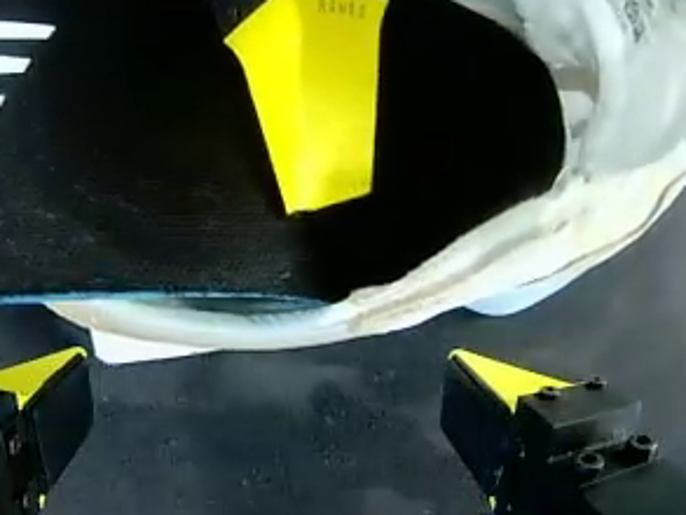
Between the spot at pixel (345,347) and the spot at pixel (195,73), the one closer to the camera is the spot at pixel (195,73).
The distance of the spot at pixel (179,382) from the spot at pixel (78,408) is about 0.079 m.
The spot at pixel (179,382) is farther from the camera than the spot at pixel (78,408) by 0.078 m.
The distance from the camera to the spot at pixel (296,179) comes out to 0.085 m.
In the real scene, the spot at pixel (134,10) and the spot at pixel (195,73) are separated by 0.016 m, point to point.
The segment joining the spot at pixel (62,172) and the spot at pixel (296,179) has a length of 0.040 m.
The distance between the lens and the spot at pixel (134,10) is 0.071 m.
